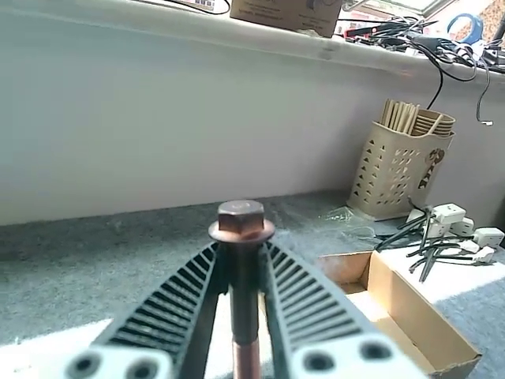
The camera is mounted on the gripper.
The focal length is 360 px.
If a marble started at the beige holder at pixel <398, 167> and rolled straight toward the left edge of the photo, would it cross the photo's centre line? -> Yes
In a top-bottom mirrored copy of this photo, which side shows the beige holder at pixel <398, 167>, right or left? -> Right
